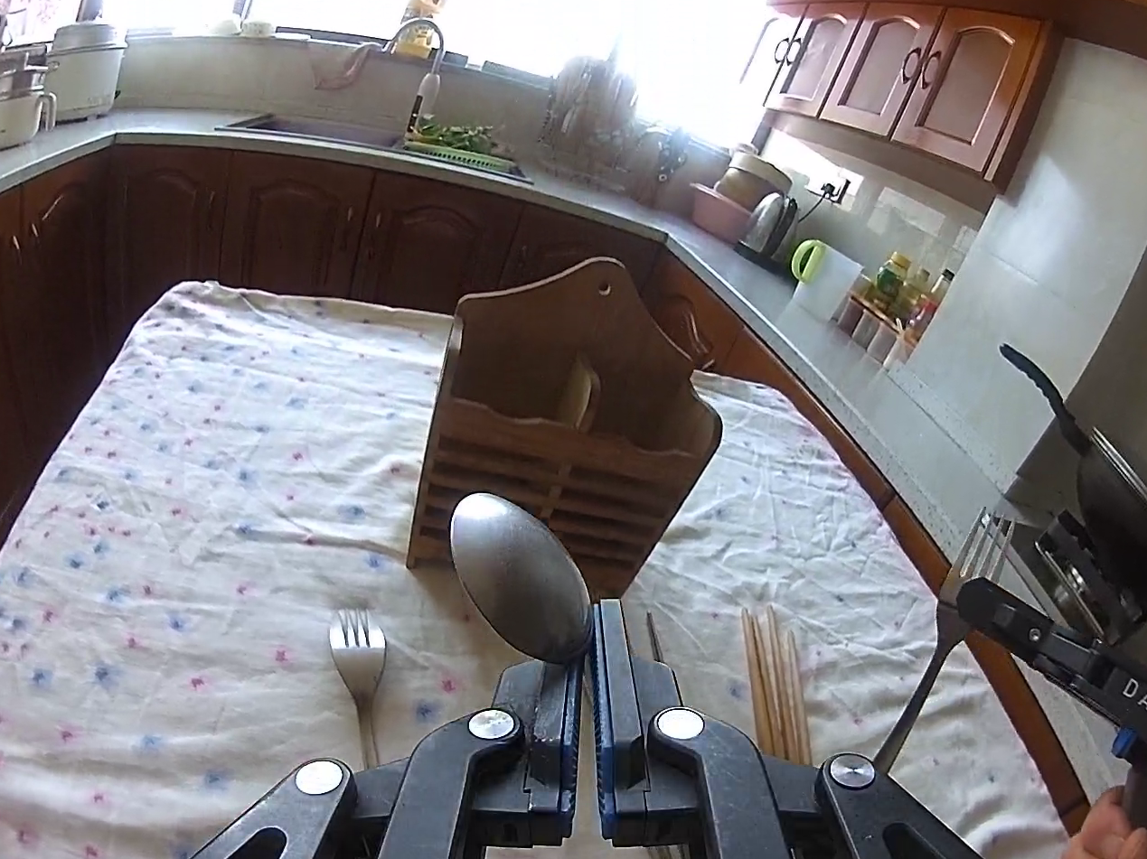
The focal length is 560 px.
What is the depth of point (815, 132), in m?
1.388
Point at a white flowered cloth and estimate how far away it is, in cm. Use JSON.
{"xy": [146, 670], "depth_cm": 19.5}
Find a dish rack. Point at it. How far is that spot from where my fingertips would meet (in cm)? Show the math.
Where the fingertips would meet: pixel (578, 620), depth ~ 13.1 cm
Dish rack: pixel (578, 344), depth ~ 30.5 cm
Ahead = object depth - fingertip depth = 30.5 - 13.1 = 17.4 cm
Right of the fingertips ~ 0.0 cm
Down from the fingertips ~ -10.7 cm
Distance = sqrt(ahead**2 + right**2 + down**2) = sqrt(17.4**2 + 0.0**2 + (-10.7)**2) = 20.4 cm
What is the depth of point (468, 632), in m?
0.293
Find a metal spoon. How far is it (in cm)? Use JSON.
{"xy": [523, 581], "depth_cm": 9.4}
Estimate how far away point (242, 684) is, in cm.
21.6
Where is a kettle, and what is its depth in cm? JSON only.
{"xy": [775, 218], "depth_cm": 134.3}
